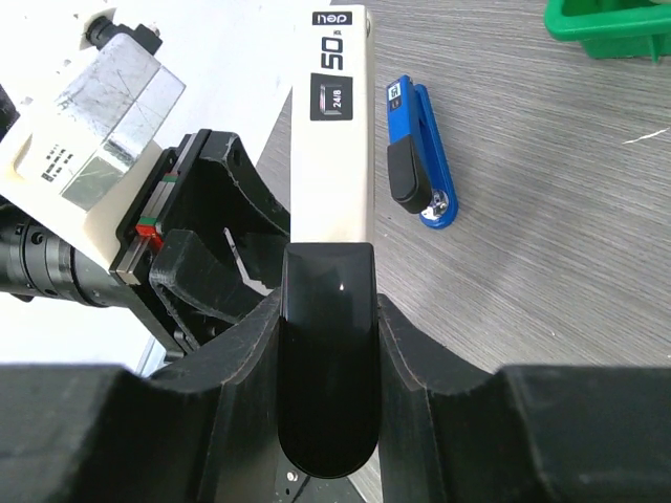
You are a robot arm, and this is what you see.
### How much further from the camera does the spot at 376,457 appear to be than the spot at 203,410, in inches?
12.6 inches

### For this image, determine the depth of the spot at 366,44. In inches, please.
5.5 inches

### Measure how much further back the spot at 498,365 is relative to the spot at 223,186. In inches, please.
5.3 inches

### i need the depth for the spot at 535,27
In inches, please.
13.6 inches

### I want to know how far the spot at 415,482 is from the camera. In inches, please.
3.0 inches

